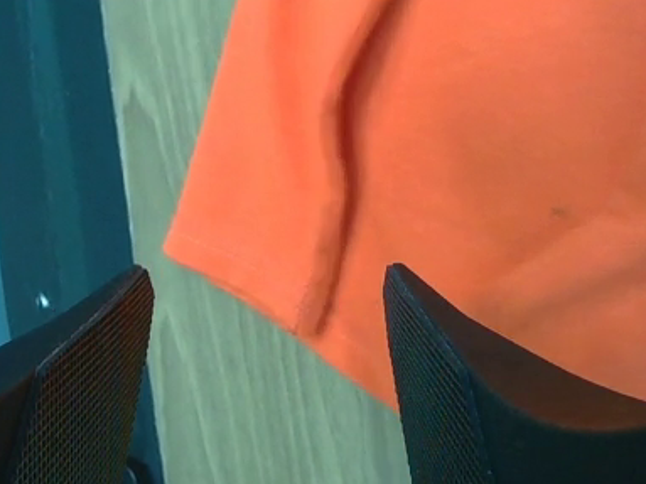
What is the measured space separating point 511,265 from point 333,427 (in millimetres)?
99

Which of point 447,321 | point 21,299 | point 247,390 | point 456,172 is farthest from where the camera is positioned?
point 21,299

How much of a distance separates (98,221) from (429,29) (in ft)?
0.654

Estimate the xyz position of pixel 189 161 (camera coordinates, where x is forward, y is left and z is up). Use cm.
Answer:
(29.2, 5.9, 3.6)

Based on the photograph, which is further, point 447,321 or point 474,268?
point 474,268

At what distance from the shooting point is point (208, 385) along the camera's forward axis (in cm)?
30.1

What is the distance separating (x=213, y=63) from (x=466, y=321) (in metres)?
0.202

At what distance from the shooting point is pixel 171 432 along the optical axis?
321mm

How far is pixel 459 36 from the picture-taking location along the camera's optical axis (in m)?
0.212

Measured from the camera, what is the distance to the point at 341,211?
0.241 m

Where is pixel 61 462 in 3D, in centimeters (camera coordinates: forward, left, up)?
(9.2, 3.6, -3.0)

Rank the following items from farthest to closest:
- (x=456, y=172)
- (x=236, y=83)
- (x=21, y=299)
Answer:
1. (x=21, y=299)
2. (x=236, y=83)
3. (x=456, y=172)

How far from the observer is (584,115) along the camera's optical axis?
19.4 centimetres

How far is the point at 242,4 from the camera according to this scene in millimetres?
255

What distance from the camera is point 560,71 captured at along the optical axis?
0.196 meters

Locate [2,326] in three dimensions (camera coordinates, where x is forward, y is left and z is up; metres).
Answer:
(0.399, 0.195, -0.051)

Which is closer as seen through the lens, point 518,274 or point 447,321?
point 447,321

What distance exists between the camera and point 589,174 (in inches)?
7.73

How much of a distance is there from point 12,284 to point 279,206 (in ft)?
0.698

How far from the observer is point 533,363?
92mm

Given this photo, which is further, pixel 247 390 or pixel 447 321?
pixel 247 390

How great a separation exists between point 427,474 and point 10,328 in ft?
1.157
